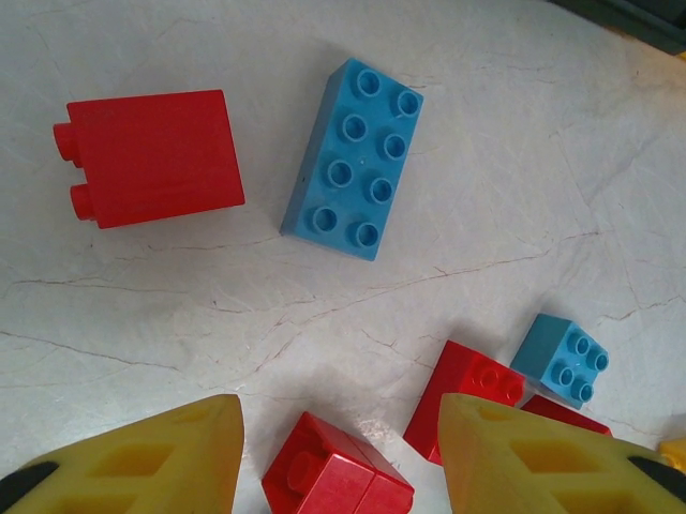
The long blue brick at (354, 161) — depth?
Answer: Around 14.4 cm.
Project the fingertip-to-red lego at (338, 471) vector onto the approach axis: how long is it?
Answer: I'd say 2.4 cm.
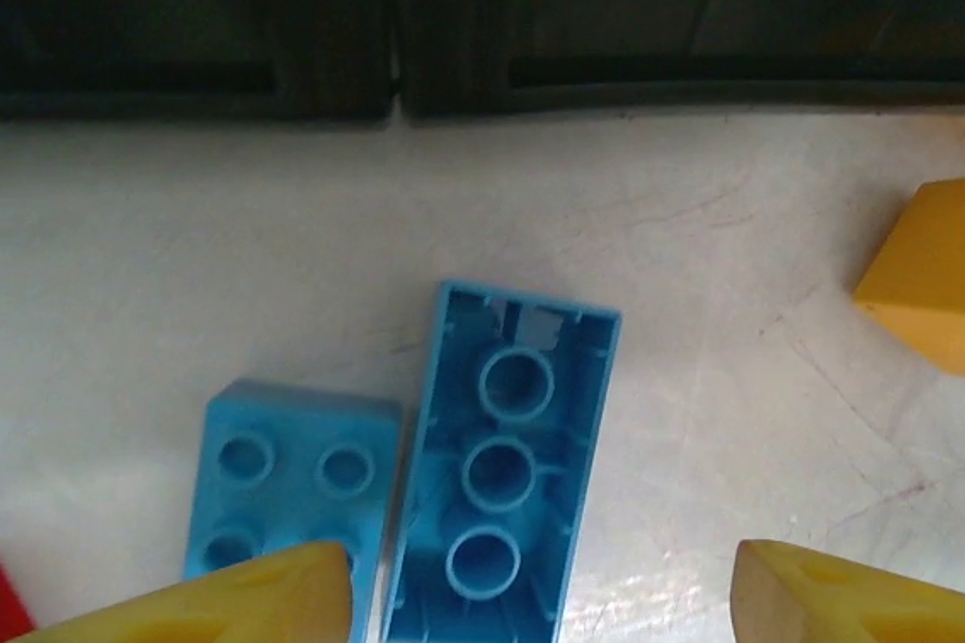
The black containers at (749, 17) — depth?
Answer: Around 9.9 cm.
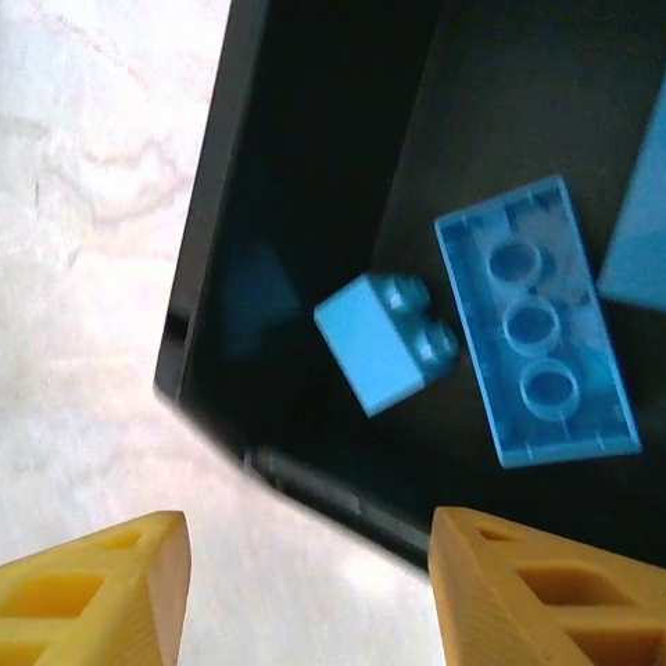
The black bin at (276, 167) — depth?
Answer: Around 12.2 cm.
